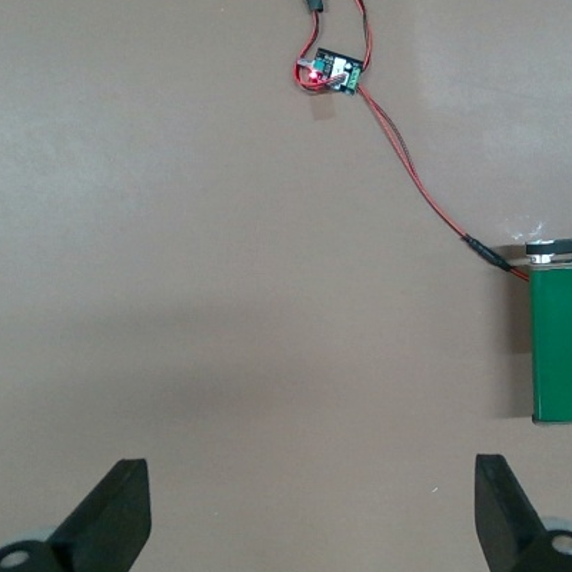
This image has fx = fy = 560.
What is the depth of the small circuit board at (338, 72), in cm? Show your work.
Actual span ≈ 4.8 cm
Edges: (314, 64), (358, 79)
Span in the image = √((358 − 314)² + (79 − 64)²) = 46 px
Depth = focal length × actual span / span in the image = 560 × 4.8 / 46 = 58.4 cm
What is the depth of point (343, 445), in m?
0.616
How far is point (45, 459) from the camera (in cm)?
63.0
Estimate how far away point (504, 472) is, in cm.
13.6
